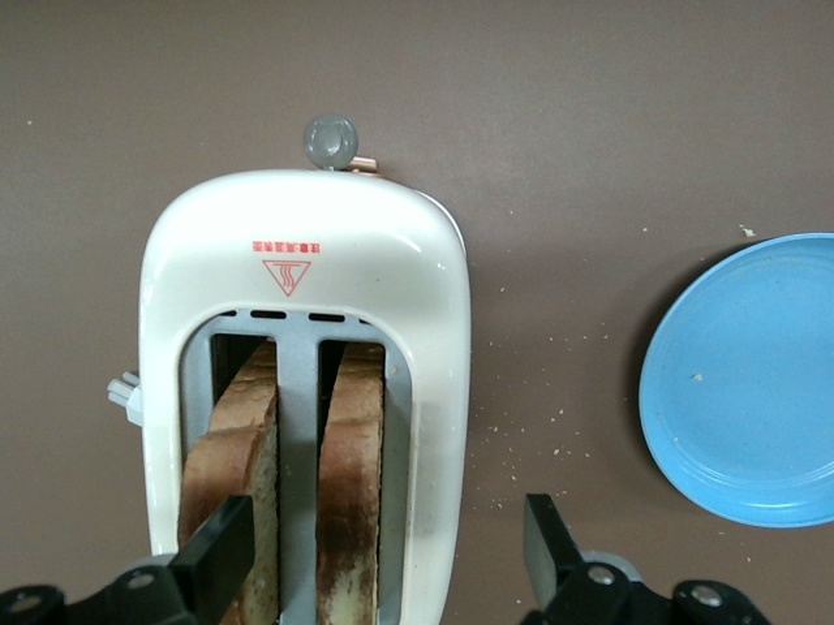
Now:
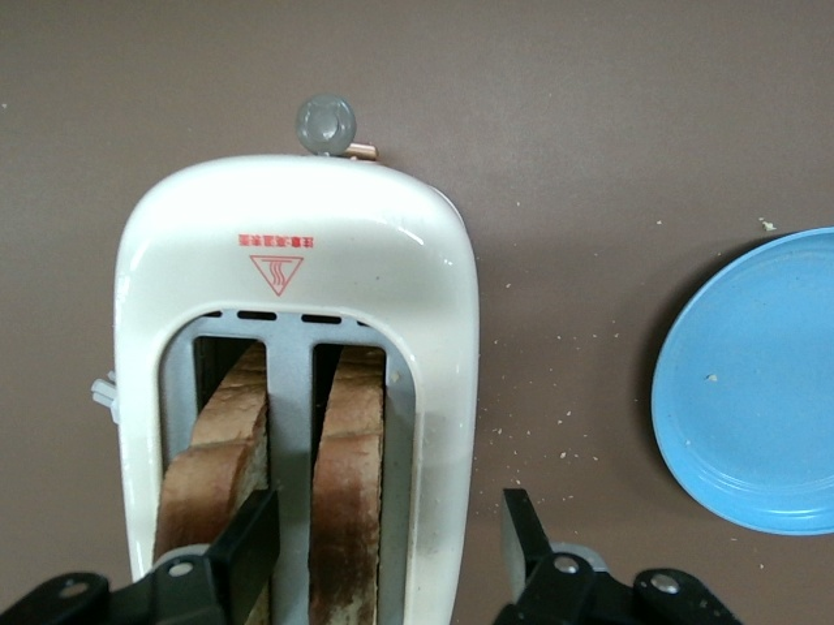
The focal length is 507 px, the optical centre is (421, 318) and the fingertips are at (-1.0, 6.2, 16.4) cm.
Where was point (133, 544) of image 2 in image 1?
[154, 527]
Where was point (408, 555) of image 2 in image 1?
[406, 535]
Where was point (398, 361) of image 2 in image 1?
[396, 356]
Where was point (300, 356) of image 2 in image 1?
[307, 351]
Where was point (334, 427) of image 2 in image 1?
[338, 414]
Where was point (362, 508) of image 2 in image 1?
[363, 483]
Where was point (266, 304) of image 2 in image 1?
[277, 304]
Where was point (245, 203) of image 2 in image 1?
[258, 214]
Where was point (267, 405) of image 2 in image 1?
[277, 397]
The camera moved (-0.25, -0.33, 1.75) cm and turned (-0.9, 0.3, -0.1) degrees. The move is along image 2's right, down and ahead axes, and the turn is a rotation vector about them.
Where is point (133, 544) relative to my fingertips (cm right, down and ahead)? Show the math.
In image 1: (154, 527)
Lens distortion: small
Without the rotation = (154, 527) rotated by (0.9, -0.3, 0.1) degrees = (152, 518)
Parallax in y = 518 - 544 = -26 px
Pixels from centre = 518 - 318 = 200 px
Depth = (focal length * move down - pixels from centre * move ahead) / parallax = (507 * (-0.33) - 200 * 1.75) / (-26) = (-167.31 - 350) / (-26) = -517.31 / (-26) = 19.9 cm
Right of the camera: about -11.5 cm
Down from the camera: about 9.0 cm
Offset = (right, down, depth) - fingertips = (-11.5, 9.0, 19.9) - (-1.0, 6.2, 16.4) = (-10.5, 2.8, 3.5) cm
Would the fingertips close on that exact spot? no
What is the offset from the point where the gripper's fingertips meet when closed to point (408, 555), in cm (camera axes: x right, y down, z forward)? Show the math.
In image 1: (406, 535)
Lens distortion: small
Without the rotation = (406, 535) rotated by (0.9, -0.3, 0.1) degrees = (403, 526)
Parallax in y = 526 - 555 = -29 px
Pixels from centre = 526 - 318 = 208 px
Depth = (focal length * move down - pixels from centre * move ahead) / parallax = (507 * (-0.33) - 208 * 1.75) / (-29) = (-167.31 - 364) / (-29) = -531.31 / (-29) = 18.3 cm
Right of the camera = (x - centre x) * depth / focal length = (408 - 421) * 18.3 / 507 = -0.5 cm
Down from the camera = (y - centre y) * depth / focal length = (555 - 318) * 18.3 / 507 = 8.6 cm
Offset = (right, down, depth) - fingertips = (-0.5, 8.6, 18.3) - (-1.0, 6.2, 16.4) = (0.5, 2.4, 1.9) cm
Would the fingertips close on that exact spot? no
